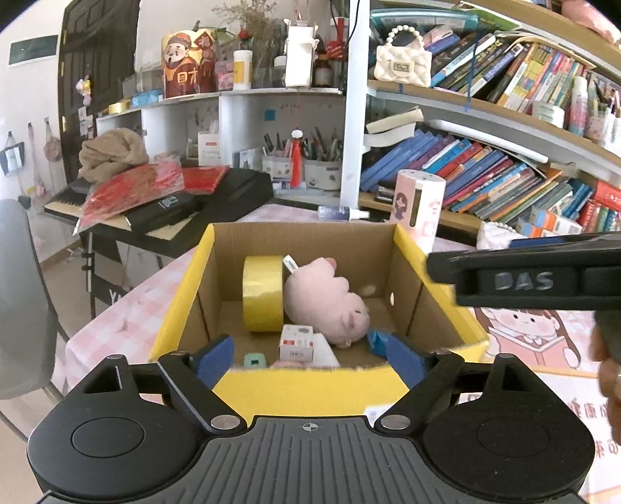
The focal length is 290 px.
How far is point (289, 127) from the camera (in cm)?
90.7
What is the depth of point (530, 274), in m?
0.077
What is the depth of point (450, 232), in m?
0.638
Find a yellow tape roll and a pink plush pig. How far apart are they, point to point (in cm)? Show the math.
Yellow tape roll: at (262, 292), depth ≈ 29.8 cm
Pink plush pig: at (330, 302), depth ≈ 31.0 cm
Gap across the image ≈ 7.2 cm
Depth gap = 31.0 - 29.8 = 1.2 cm
Distance = √(gap across the image² + depth gap²) = √(7.2² + 1.2²) = 7.3 cm
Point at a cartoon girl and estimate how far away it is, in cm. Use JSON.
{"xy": [400, 205], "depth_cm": 44.2}
